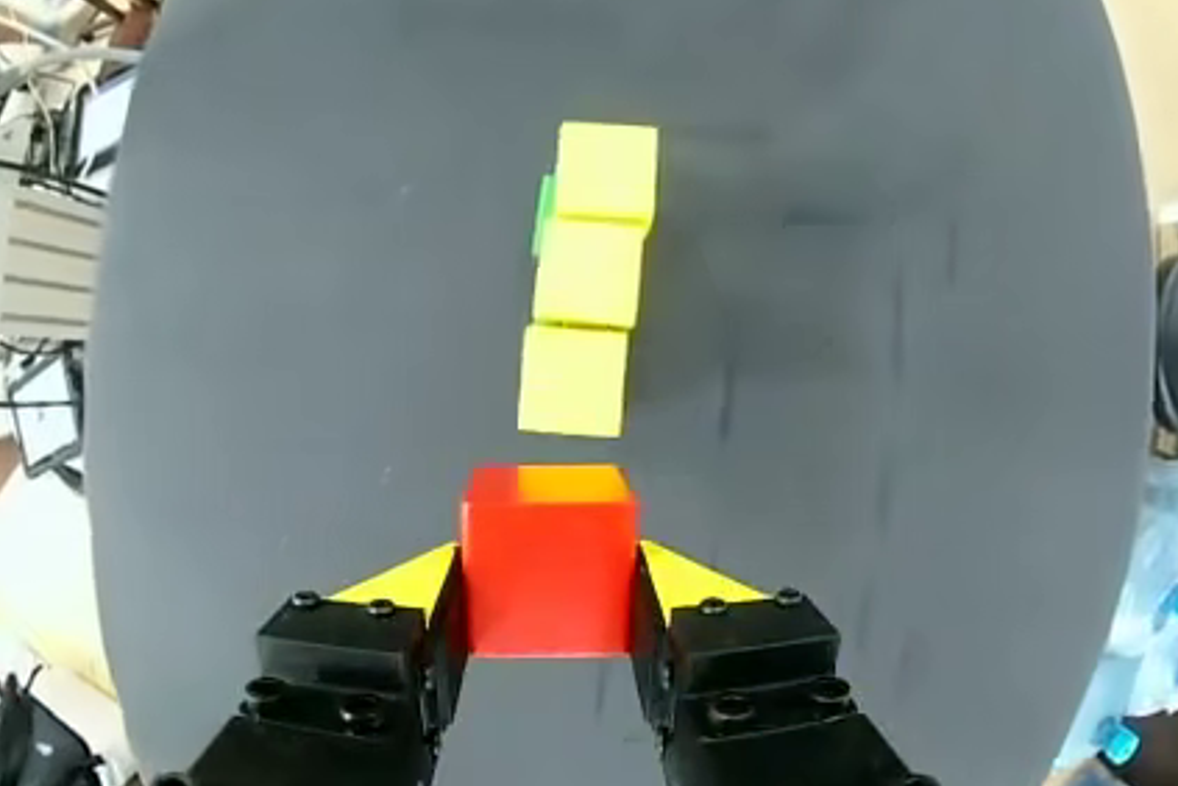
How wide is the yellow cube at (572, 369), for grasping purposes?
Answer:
Roughly 2.9 cm
